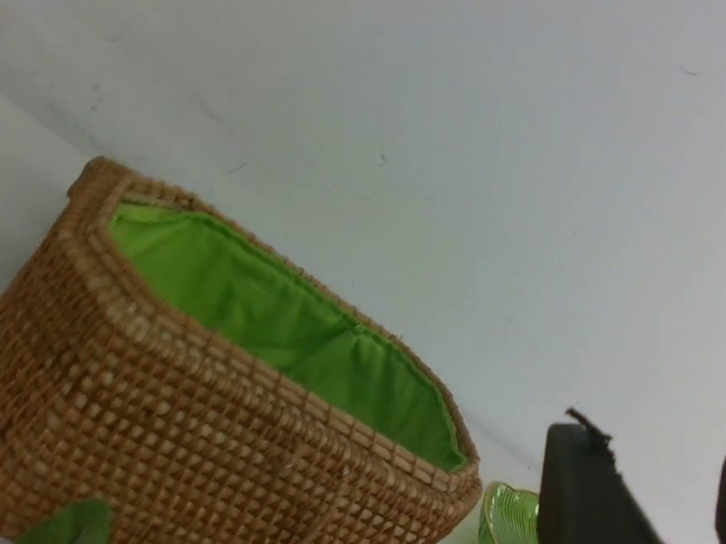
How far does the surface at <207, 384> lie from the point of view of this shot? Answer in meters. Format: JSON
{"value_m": 0.319}

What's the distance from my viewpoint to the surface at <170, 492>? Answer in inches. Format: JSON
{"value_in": 13.2}

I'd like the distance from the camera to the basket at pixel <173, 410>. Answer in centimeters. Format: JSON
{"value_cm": 31.8}

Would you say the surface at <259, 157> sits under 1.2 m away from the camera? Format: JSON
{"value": true}

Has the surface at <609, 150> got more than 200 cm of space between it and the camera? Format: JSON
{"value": false}

